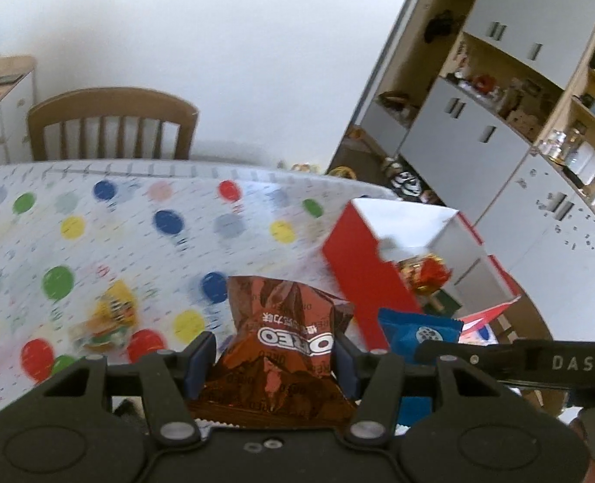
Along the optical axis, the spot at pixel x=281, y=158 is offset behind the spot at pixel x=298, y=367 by 1281 mm.
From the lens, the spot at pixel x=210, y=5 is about 813 mm away.
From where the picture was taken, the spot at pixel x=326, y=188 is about 647 mm away.
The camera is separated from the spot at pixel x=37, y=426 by 44 mm.
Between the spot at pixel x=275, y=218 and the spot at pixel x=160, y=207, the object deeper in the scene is the spot at pixel x=275, y=218.
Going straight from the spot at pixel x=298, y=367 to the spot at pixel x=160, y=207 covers 403 mm.
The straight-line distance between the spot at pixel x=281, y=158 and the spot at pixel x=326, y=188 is 810 mm.
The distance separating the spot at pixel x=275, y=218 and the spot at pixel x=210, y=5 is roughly 823 mm.
